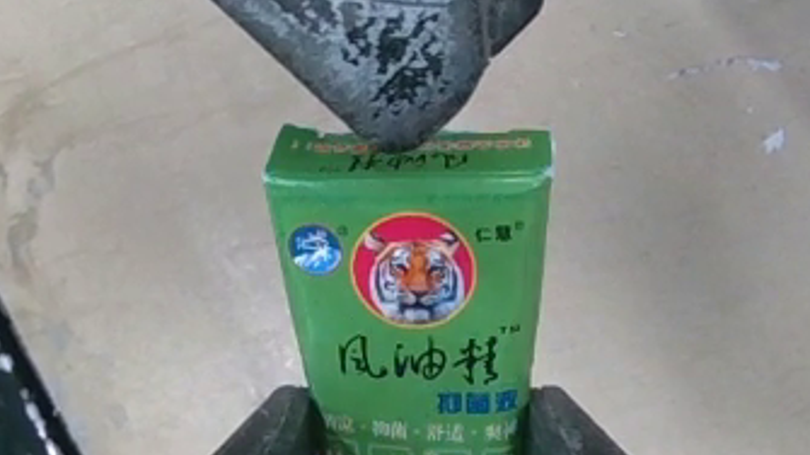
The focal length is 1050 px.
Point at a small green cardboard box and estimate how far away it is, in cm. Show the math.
Pixel: (407, 226)
Edge pixels: (297, 339), (532, 344)
Apparent span = √((532 − 297)² + (344 − 339)²) = 235 px
Actual span ≈ 2.9 cm
Distance = focal length × actual span ÷ apparent span = 1050 × 2.9 ÷ 235 = 13.0 cm
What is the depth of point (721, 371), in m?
0.29
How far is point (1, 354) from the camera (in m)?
0.35
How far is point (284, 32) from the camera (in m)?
0.09
